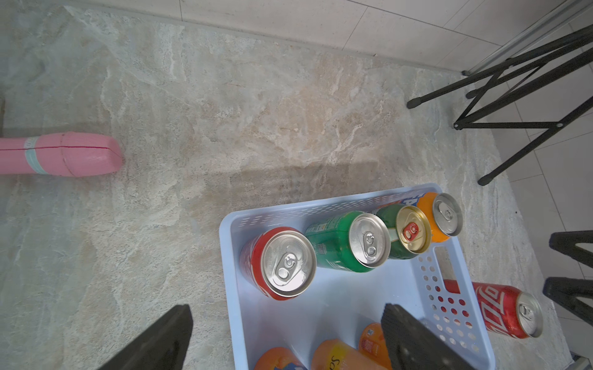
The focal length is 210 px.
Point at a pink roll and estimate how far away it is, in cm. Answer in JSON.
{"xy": [77, 154], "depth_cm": 20.9}
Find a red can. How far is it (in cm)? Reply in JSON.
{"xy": [509, 307], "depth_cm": 27.4}
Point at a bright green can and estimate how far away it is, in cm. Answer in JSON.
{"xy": [349, 239], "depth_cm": 20.9}
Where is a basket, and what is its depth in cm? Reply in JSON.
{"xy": [344, 298], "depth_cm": 31.1}
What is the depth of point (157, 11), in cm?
32.5
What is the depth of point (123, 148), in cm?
26.0
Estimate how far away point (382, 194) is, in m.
0.278
